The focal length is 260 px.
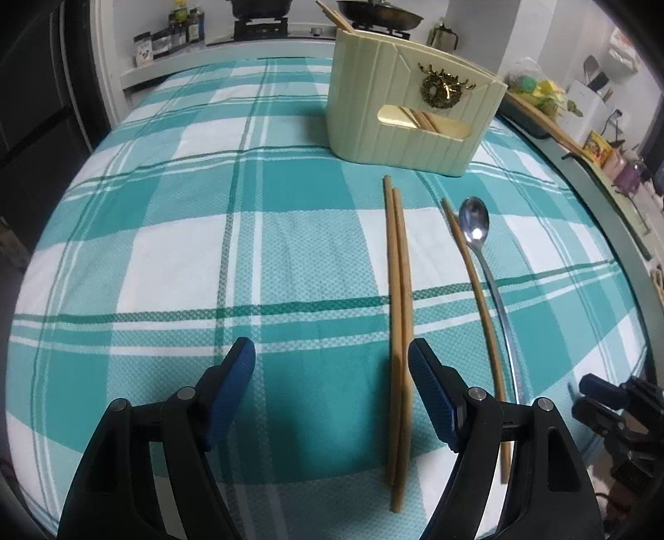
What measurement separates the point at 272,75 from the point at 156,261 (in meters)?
0.460

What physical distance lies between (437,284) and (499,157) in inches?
12.37

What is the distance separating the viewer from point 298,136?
9.76 inches

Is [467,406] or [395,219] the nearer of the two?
[467,406]

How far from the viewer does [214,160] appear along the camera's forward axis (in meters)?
0.212

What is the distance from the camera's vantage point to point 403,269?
0.165m

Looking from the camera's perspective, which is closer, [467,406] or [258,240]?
[467,406]

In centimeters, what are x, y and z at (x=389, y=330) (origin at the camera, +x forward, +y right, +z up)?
(14.4, 3.5, -3.2)

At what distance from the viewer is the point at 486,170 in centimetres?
27.1

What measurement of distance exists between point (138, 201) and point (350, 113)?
0.204 metres

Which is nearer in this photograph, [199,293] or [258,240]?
[199,293]

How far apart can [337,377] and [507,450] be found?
4.85 inches

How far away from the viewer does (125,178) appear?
0.633 feet

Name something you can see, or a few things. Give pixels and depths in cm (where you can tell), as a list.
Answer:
- checked tabletop [166,233]: 16.2 cm
- spoon [474,224]: 18.5 cm
- cream utensil holder [411,112]
- single chopstick [477,299]: 15.9 cm

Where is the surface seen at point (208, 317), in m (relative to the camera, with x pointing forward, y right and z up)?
(0.135, -0.070, -0.025)

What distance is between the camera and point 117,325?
121mm

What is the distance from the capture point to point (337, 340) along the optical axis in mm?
137

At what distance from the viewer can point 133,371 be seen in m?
0.109
